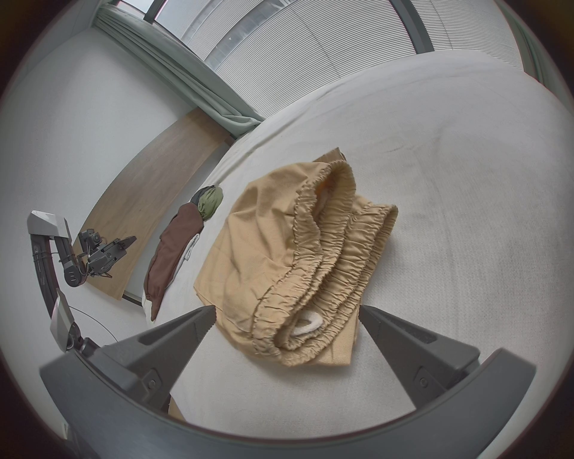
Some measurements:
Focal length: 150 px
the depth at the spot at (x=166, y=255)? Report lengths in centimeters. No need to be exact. 42 centimeters
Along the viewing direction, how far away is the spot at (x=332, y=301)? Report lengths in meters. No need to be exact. 0.10 meters
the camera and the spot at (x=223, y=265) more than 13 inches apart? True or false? False
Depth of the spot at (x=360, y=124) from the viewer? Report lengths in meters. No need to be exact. 0.24 meters
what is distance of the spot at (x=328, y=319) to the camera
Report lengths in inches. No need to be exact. 4 inches
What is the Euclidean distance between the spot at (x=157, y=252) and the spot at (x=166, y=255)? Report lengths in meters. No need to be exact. 0.12 meters
